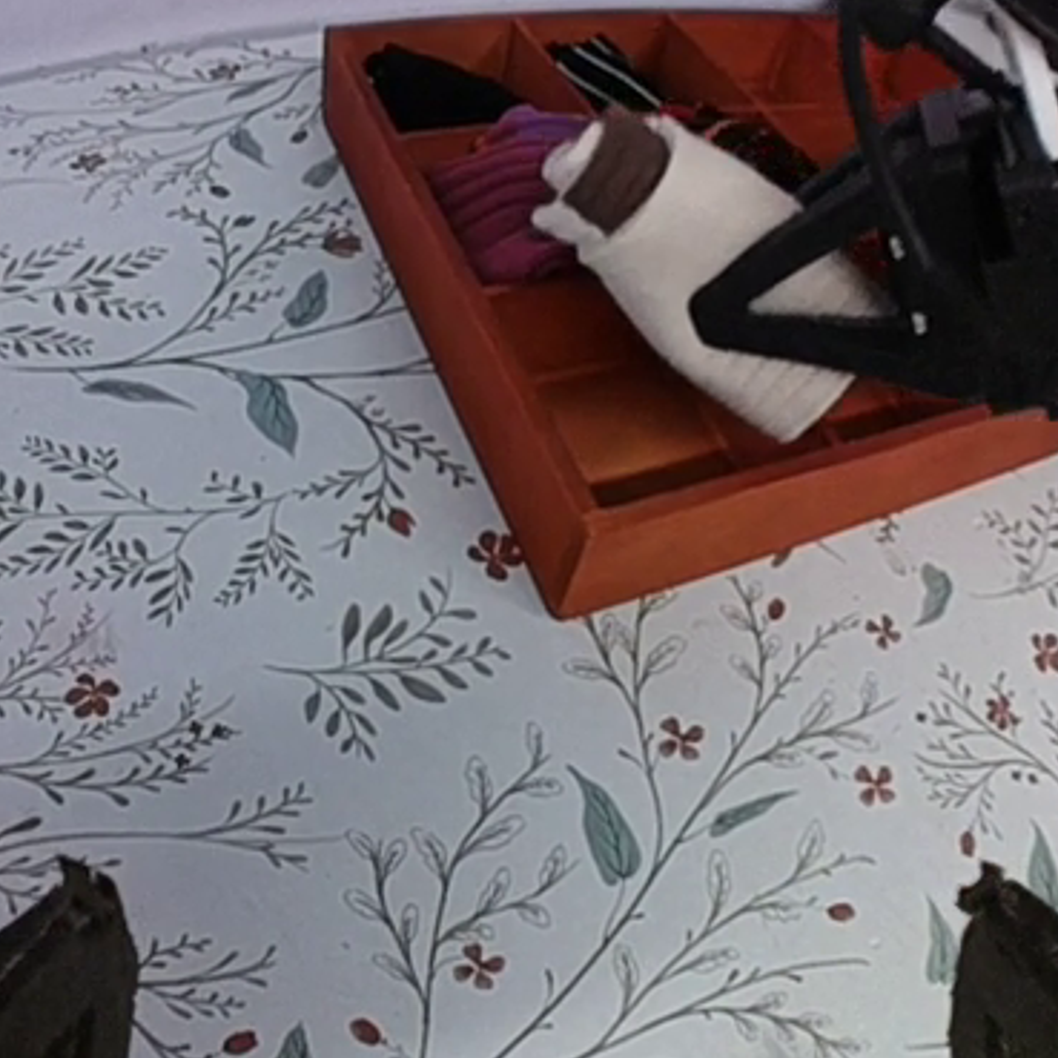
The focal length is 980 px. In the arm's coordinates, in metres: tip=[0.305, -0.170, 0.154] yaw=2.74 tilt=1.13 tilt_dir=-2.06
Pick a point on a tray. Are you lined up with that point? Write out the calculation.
Tray: at (775, 520)
Where the gripper would land, going straight down: (432, 1045)
Gap right in the image ≈ 0.096 m
Gap up in the image ≈ 0.150 m
Image right, in the arm's axes = (cos(yaw), sin(yaw)) = (cos(2.74), sin(2.74)) = (-0.920, 0.391)
Image up, in the arm's axes = (-sin(yaw), cos(yaw)) = (-0.391, -0.920)
Move = gap right × image right + gap up × image up = 0.096 × (-0.920, 0.391) + 0.150 × (-0.391, -0.920) = (-0.147, -0.100) m
New position = tip + move = (0.305, -0.170) + (-0.147, -0.100) = (0.158, -0.270) m
Distance to move = √((-0.147)² + (-0.100)²) = 0.178 m
Lined up (within 0.02 m)? 0.178 ≥ 0.02, so no
